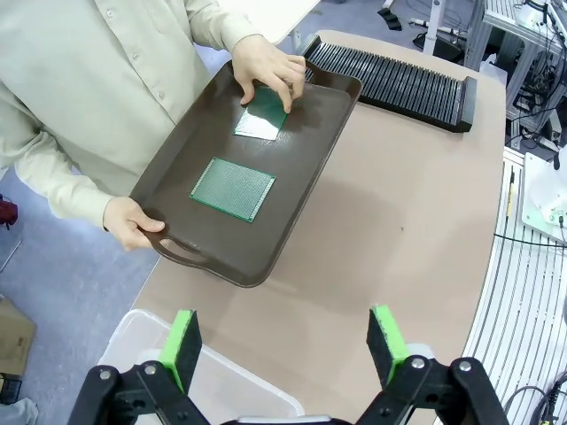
Which one is more distant from the lens: the spot at [529, 244] or the spot at [121, 95]?
The spot at [529, 244] is deeper.
Is the spot at [435, 135] out past 30 centimetres from the camera?
yes
Looking at this photo, what's the depth of the spot at [161, 112] in cm? Roughly is fine.
Estimated at 54 centimetres.
Tell me the distance from the viewpoint to the spot at [484, 95]. I need it in cm. Roughly is fine.
Close to 69 centimetres.
Say how far the spot at [161, 112] is from the spot at [91, 356]. I need it in cm. Roughly is fine.
Straight line: 141 centimetres.
Between the spot at [91, 356] and the spot at [445, 350], what's closest to the camera?
The nearer one is the spot at [445, 350].
Distance between the spot at [529, 244] and the spot at [484, 95] please
I need it in cm. Roughly is fine.
Best guess: 41 centimetres.
